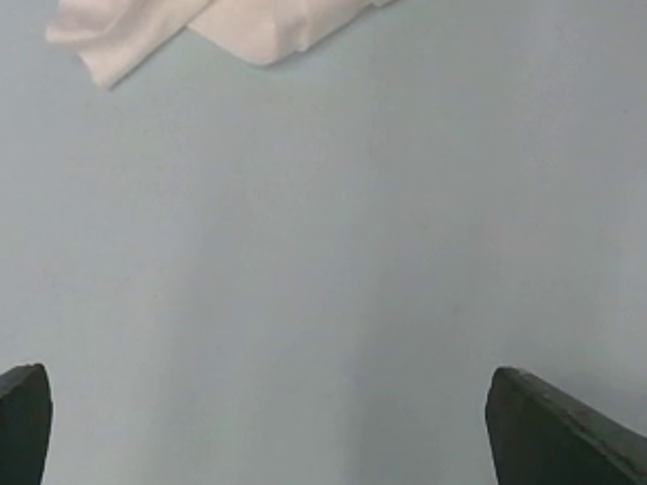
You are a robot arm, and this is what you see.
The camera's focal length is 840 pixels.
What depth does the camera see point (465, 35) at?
Approximately 30.3 cm
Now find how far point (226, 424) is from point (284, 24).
Approximately 15.2 cm
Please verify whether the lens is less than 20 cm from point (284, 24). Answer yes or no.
No
